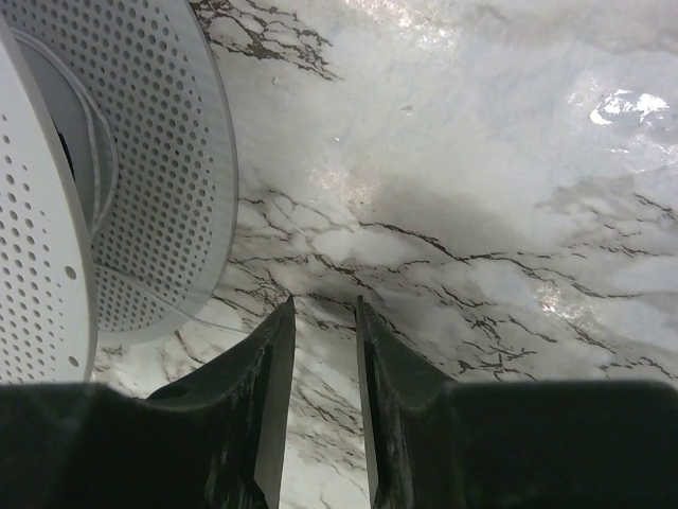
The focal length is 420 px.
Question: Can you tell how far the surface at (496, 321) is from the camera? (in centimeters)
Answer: That's 13.8 centimeters.

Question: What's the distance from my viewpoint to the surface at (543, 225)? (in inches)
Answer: The surface at (543, 225) sits about 4.8 inches away.

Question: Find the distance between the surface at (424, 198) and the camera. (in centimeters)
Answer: The surface at (424, 198) sits about 13.0 centimeters away.

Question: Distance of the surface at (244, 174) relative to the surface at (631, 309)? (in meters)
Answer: Close to 0.132 meters.

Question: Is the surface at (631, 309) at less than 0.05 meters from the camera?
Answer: No.

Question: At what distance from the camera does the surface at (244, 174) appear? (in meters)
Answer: Around 0.149 meters.

